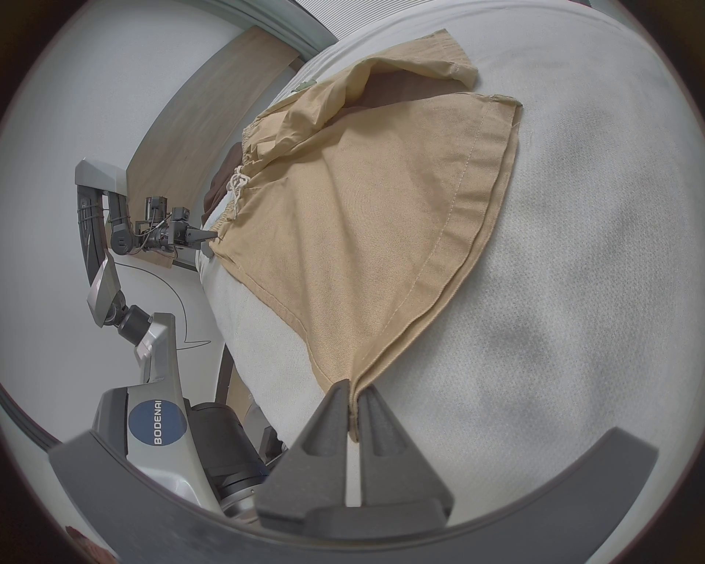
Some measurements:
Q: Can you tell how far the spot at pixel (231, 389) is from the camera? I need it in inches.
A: 39.5 inches
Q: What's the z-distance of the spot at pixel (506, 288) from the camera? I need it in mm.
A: 74 millimetres
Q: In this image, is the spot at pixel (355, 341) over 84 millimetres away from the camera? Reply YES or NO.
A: YES
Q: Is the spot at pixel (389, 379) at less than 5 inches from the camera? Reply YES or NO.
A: YES
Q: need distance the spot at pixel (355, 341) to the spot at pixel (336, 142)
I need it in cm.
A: 19.5 centimetres
